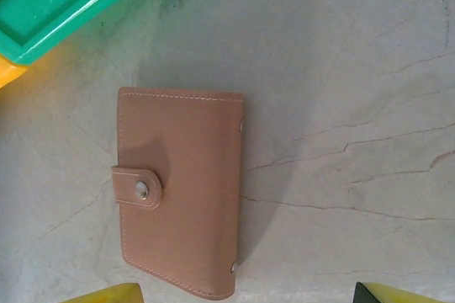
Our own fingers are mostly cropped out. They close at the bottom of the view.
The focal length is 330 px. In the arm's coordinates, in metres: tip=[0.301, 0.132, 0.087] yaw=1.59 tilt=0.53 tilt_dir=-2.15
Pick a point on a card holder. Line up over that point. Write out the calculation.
Card holder: pixel (180, 191)
Where the gripper would land: (316, 223)
Error right in the image ≈ -0.063 m
Error up in the image ≈ 0.015 m
Image right, in the arm's axes = (cos(yaw), sin(yaw)) = (cos(1.59), sin(1.59)) = (-0.019, 1.000)
Image up, in the arm's axes = (-sin(yaw), cos(yaw)) = (-1.000, -0.019)
Move = error right × image right + error up × image up = -0.063 × (-0.019, 1.000) + 0.015 × (-1.000, -0.019) = (-0.014, -0.063) m
New position = tip + move = (0.301, 0.132) + (-0.014, -0.063) = (0.287, 0.069) m
Distance to move = √((-0.014)² + (-0.063)²) = 0.065 m
Lined up before the move (within 0.02 m)? 0.065 ≥ 0.02, so no
